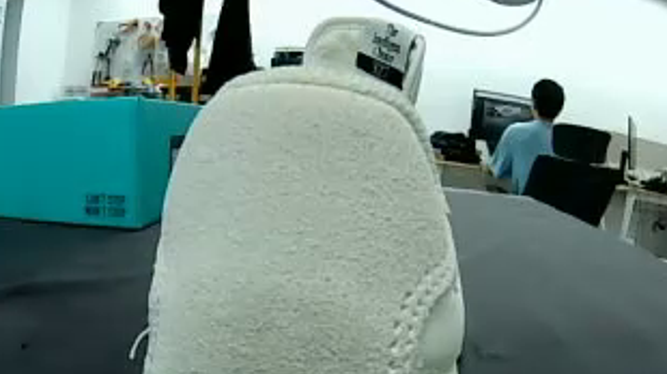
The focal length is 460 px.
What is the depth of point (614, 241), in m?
0.566
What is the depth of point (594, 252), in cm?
48.8
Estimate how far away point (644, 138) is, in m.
2.854
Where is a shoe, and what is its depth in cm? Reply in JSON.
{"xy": [310, 295], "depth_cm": 6.4}
